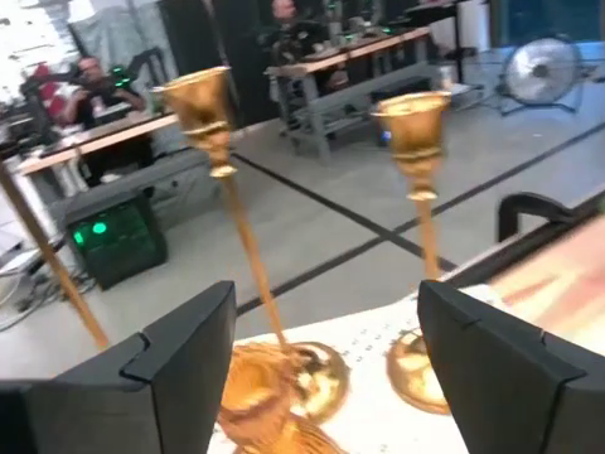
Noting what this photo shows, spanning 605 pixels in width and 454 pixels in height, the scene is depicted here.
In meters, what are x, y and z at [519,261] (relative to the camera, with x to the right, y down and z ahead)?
(0.292, 0.047, 0.553)

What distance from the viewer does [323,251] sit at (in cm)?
242.1

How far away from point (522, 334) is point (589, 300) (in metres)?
0.51

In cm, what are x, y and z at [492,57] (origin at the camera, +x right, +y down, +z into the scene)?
(207.2, -185.3, 449.5)

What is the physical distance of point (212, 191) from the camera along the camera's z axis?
3806 mm

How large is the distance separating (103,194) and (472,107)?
11.703 ft

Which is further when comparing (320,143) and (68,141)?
(320,143)

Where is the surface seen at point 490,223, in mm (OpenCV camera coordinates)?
(1047, -17, 2286)

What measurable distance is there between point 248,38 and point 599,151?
3.19 m

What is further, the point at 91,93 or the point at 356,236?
the point at 91,93

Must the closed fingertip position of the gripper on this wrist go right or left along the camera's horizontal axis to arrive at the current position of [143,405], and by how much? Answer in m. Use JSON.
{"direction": "left", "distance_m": 0.029}

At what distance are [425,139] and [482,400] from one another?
0.12 metres

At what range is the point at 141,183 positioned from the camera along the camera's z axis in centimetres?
272.2

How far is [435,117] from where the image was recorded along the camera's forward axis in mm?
177

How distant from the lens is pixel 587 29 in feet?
13.24

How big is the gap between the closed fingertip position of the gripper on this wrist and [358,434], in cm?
16.3

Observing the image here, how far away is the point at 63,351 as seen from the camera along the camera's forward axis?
2.13 metres

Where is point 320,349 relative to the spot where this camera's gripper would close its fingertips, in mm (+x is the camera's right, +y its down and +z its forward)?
(5, 66, 177)

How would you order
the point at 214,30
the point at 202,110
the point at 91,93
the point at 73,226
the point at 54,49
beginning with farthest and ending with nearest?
the point at 214,30 > the point at 54,49 > the point at 91,93 > the point at 73,226 > the point at 202,110

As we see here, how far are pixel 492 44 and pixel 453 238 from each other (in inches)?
130.30

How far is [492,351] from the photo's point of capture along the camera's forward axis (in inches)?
2.92

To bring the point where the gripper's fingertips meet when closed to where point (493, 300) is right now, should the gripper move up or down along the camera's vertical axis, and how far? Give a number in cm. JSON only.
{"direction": "down", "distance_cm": 3.2}

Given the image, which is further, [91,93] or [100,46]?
[100,46]

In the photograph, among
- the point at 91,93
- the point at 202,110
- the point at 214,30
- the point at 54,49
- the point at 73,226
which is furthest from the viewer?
the point at 214,30

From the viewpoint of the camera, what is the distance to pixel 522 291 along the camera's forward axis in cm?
51.4

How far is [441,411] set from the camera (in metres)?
0.23

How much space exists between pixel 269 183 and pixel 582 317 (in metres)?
3.27
